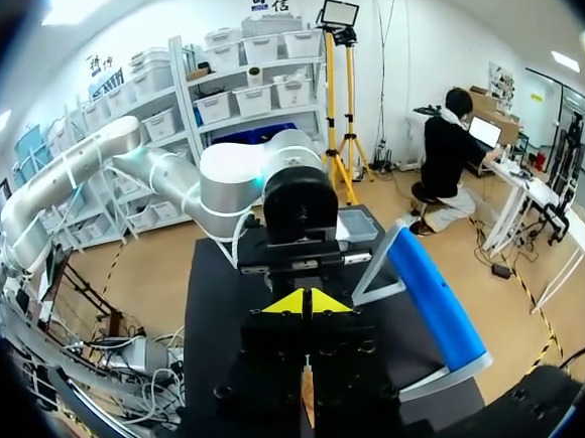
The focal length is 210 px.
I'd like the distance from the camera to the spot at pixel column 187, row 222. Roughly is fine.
About 2.17 m
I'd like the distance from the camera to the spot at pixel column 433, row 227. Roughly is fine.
About 1.57 m
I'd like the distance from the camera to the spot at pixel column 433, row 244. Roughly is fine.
About 1.53 m
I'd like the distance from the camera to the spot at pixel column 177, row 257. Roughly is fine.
About 1.79 m
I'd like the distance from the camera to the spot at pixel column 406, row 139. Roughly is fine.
About 2.46 m
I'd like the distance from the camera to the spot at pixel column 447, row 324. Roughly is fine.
About 0.21 m
